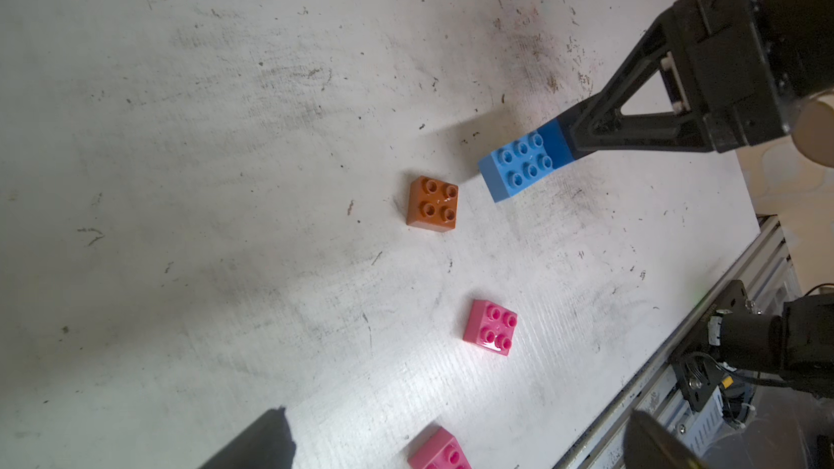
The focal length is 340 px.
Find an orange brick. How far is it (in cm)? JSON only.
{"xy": [433, 198], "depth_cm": 24.3}
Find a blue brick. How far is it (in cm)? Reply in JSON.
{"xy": [520, 162], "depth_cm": 24.6}
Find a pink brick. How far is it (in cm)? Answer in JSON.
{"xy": [440, 465], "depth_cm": 22.2}
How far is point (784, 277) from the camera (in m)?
0.579
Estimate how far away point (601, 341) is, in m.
0.338
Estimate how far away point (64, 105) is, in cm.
16.9
